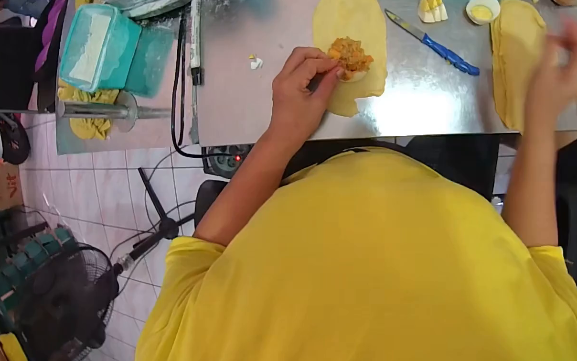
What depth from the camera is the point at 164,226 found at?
1.193 meters

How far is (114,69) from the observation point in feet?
1.345

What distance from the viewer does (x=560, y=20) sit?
249mm

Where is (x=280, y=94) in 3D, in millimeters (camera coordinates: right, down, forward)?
(-11, -96, 322)

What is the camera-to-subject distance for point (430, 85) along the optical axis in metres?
0.337

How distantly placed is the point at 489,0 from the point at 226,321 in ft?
1.512

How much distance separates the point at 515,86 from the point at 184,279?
459mm

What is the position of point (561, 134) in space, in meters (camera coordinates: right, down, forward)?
(0.502, -0.074, 0.365)

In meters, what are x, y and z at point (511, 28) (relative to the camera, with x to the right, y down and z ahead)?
(0.292, -0.204, 0.271)

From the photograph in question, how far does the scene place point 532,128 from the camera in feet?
0.719

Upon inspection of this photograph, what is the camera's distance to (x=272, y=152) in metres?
0.346

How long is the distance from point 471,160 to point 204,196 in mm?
490

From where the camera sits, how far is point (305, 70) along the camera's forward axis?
0.316 metres

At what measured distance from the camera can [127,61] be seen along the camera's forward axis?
0.433 m

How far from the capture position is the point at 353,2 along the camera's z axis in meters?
0.339

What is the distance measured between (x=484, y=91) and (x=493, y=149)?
19.7 cm

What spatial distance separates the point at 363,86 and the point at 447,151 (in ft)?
0.765
